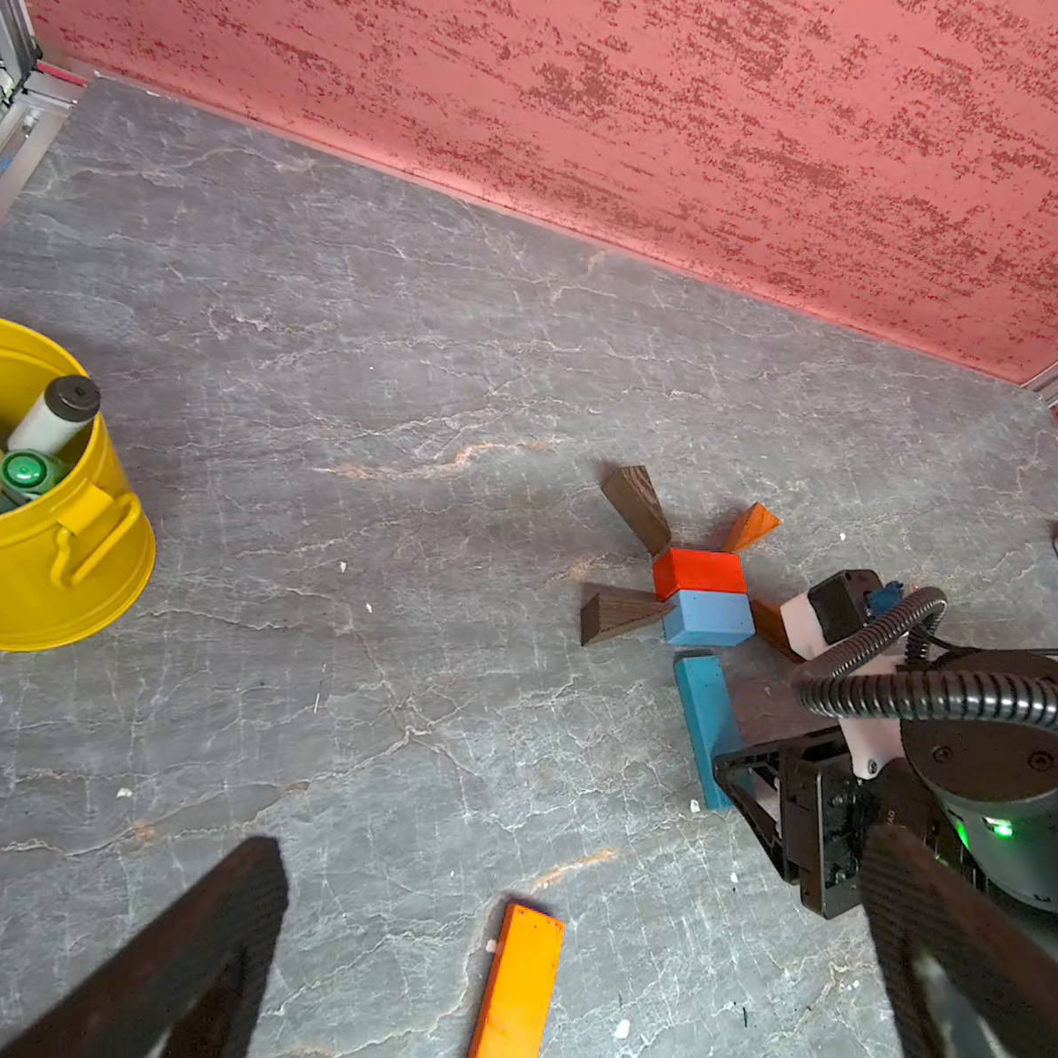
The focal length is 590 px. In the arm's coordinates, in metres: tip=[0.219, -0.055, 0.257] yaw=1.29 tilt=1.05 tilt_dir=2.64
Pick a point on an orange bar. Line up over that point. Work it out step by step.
Orange bar: pixel (531, 938)
Going straight down, the gripper lands at: (392, 892)
Gap right in the image ~ 0.068 m
Gap up in the image ~ -0.019 m
Image right, in the arm's axes = (cos(yaw), sin(yaw)) = (cos(1.29), sin(1.29)) = (0.277, 0.961)
Image up, in the arm's axes = (-sin(yaw), cos(yaw)) = (-0.961, 0.277)
Move = gap right * image right + gap up * image up = 0.068 * (0.277, 0.961) + (-0.019) * (-0.961, 0.277) = (0.037, 0.060) m
Target = tip + move = (0.219, -0.055) + (0.037, 0.060) = (0.256, 0.005) m
Distance to move = sqrt(0.037**2 + 0.060**2) = 0.070 m
Lined up before moving (within 0.02 m)? 0.070 >= 0.02, so no
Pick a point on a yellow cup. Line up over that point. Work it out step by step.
Yellow cup: pixel (26, 578)
Going straight down, the gripper lands at: (392, 892)
Gap right in the image ~ -0.166 m
Gap up in the image ~ 0.099 m
Image right, in the arm's axes = (cos(yaw), sin(yaw)) = (cos(1.29), sin(1.29)) = (0.277, 0.961)
Image up, in the arm's axes = (-sin(yaw), cos(yaw)) = (-0.961, 0.277)
Move = gap right * image right + gap up * image up = -0.166 * (0.277, 0.961) + 0.099 * (-0.961, 0.277) = (-0.141, -0.132) m
Target = tip + move = (0.219, -0.055) + (-0.141, -0.132) = (0.078, -0.187) m
Distance to move = sqrt((-0.141)**2 + (-0.132)**2) = 0.193 m
Lined up before moving (within 0.02 m)? 0.193 >= 0.02, so no
